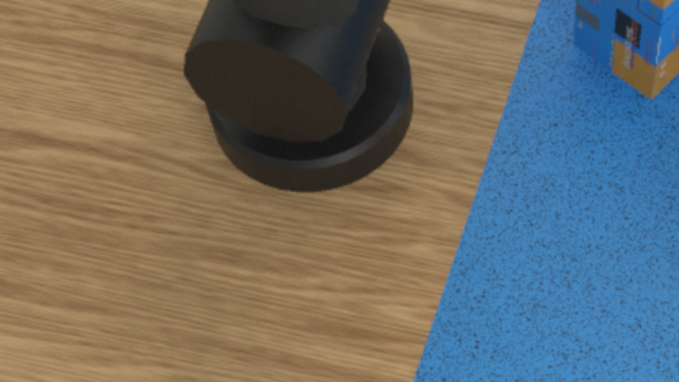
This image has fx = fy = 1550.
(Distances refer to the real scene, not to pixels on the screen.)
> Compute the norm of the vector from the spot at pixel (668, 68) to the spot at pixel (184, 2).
12.8 inches
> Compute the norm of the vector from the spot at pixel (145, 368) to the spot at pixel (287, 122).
6.6 inches
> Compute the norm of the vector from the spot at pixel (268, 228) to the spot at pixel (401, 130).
4.0 inches
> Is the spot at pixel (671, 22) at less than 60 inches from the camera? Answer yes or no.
Yes
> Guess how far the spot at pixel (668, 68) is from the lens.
37.7 inches
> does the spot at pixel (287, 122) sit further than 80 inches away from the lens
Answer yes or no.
No
